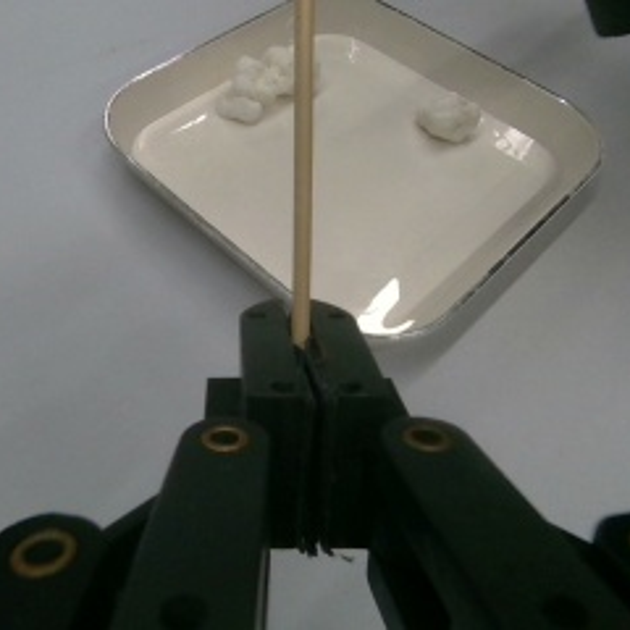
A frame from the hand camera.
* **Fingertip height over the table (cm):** 6.0
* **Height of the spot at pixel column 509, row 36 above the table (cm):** 0.0
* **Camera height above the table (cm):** 15.9
